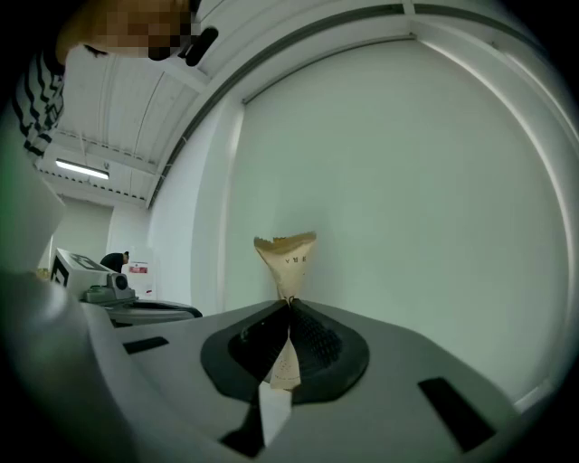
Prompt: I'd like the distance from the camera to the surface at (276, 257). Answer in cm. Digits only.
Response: 10.9

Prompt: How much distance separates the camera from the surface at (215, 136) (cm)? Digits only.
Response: 67.1

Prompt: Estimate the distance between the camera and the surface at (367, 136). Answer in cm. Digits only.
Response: 35.3

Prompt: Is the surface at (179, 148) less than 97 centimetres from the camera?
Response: Nope.

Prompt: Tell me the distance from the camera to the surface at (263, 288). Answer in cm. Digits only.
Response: 45.7

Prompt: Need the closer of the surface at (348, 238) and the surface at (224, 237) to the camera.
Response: surface at (348, 238)

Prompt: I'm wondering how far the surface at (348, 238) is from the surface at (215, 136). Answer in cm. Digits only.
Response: 91.5

